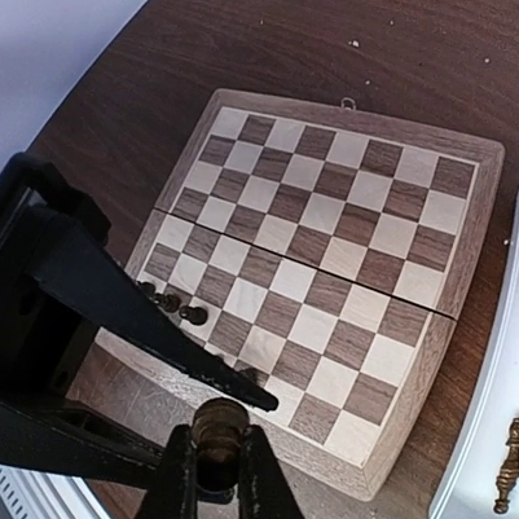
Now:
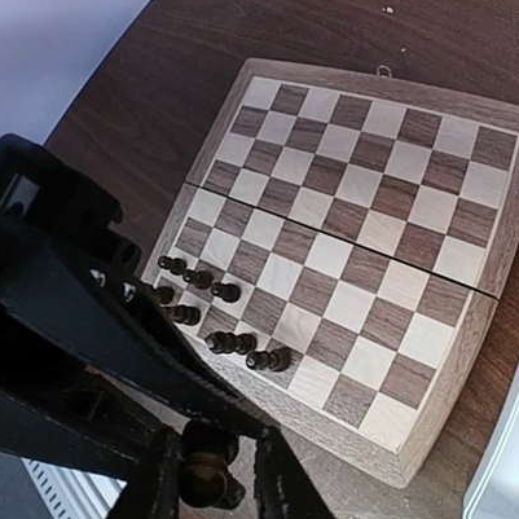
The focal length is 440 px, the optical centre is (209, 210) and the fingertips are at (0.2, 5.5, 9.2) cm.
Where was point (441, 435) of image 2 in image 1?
[404, 450]
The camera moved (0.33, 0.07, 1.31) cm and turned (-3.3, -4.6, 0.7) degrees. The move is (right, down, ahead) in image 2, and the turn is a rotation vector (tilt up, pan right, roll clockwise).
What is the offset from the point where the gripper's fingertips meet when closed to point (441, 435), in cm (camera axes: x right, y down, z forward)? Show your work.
Match in image 1: (404, 450)
Lens distortion: too large to triangulate
Estimated depth ≈ 25.2 cm
Right of the camera ≈ 16.4 cm
Down from the camera ≈ 15.8 cm
Offset = (right, down, depth) - fingertips = (16.4, 15.8, 25.2) - (0.2, 5.5, 9.2) = (16.2, 10.3, 16.0) cm
Would the fingertips close on that exact spot? no
